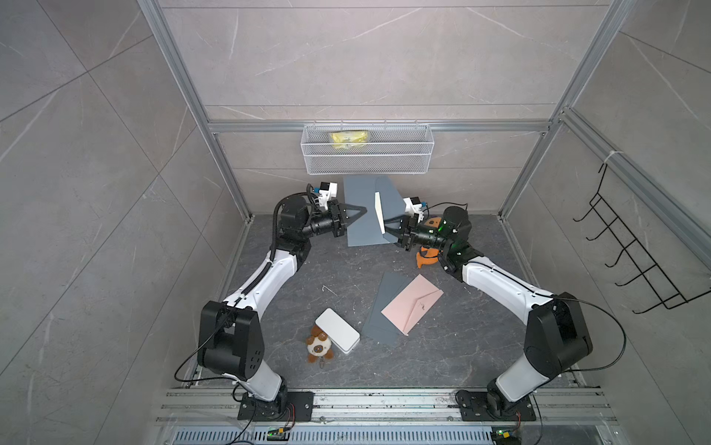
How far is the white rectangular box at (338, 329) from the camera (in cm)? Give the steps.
Real size ≈ 16.9 cm
Edges: (319, 310), (357, 348)
Size in pixels = √((357 - 319)² + (348 - 310)²) = 54 px
Focal length ≈ 270 px
Distance from the camera = focal length · real size / size in pixels = 270 · 16.9 / 54 = 84.5 cm
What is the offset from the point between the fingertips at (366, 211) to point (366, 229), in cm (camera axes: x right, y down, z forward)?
0.1, 5.0, -2.6
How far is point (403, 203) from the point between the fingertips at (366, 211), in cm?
10.6
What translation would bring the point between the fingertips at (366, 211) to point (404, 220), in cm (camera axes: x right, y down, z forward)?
9.8, 2.8, -3.8
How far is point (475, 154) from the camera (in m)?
1.04
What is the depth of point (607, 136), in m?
0.76
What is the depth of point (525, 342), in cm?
49.4
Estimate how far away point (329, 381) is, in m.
0.80
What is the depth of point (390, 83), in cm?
84.3
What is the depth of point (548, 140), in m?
0.97
